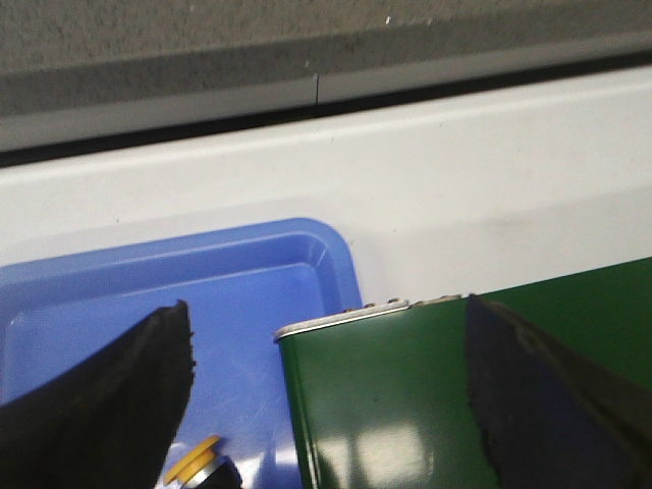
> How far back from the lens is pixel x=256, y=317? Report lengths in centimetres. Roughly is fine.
roughly 35 centimetres
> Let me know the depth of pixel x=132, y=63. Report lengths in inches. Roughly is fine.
roughly 13 inches
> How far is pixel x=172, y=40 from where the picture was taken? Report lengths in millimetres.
roughly 342 millimetres
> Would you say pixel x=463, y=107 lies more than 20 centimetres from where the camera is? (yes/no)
yes
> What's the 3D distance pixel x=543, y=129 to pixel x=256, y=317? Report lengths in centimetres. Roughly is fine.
roughly 30 centimetres
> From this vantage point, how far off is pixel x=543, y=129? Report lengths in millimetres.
roughly 443 millimetres
